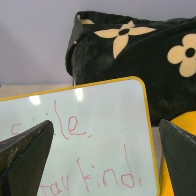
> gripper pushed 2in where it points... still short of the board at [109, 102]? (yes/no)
Yes.
